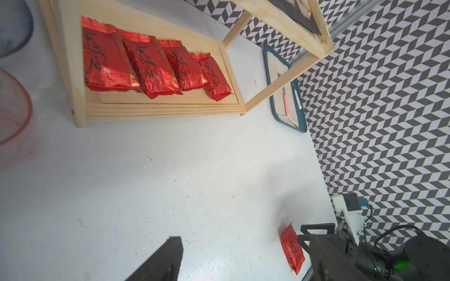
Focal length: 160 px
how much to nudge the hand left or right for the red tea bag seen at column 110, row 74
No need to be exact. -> Left by 16 centimetres.
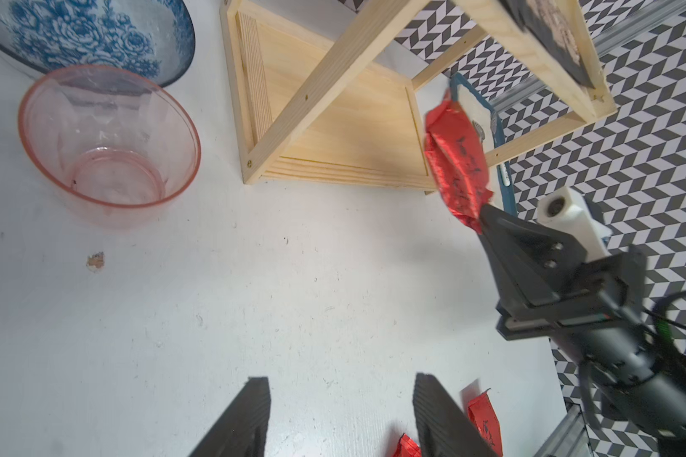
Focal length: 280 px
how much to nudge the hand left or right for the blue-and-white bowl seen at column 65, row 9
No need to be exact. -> Left by 18 centimetres.
